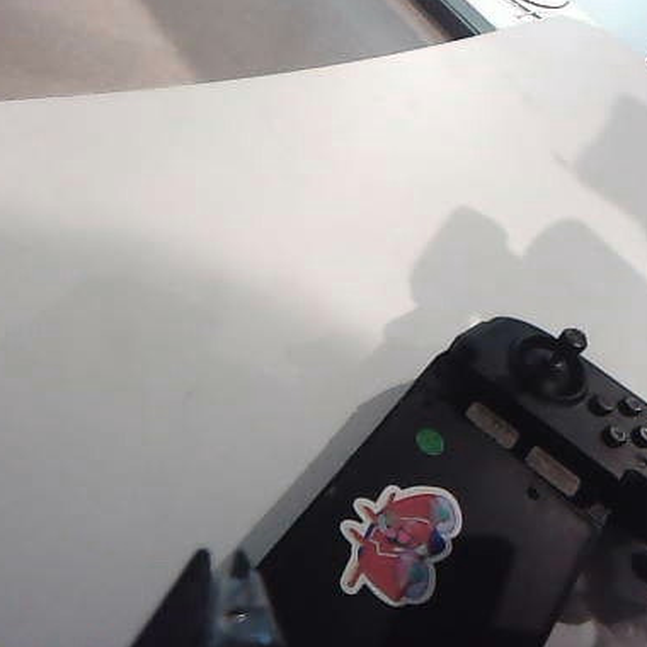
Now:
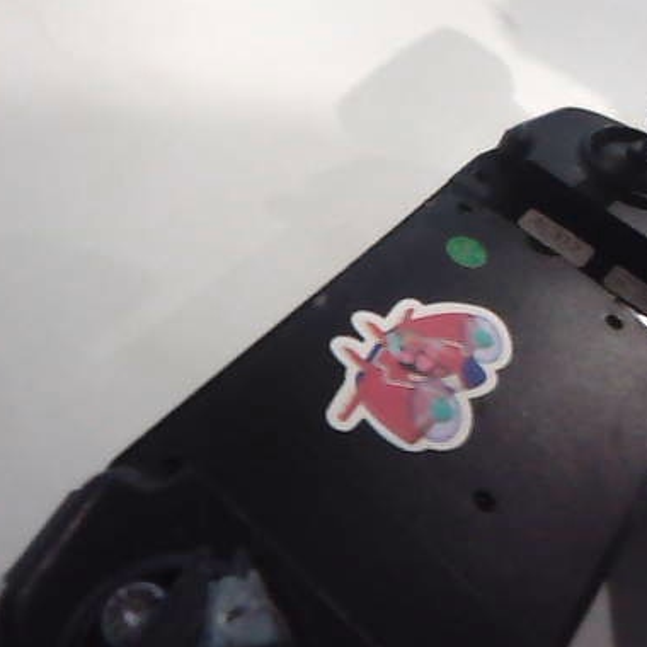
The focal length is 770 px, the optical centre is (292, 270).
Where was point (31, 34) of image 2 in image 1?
[257, 129]
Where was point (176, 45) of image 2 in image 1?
[335, 146]
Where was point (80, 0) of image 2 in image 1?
[287, 116]
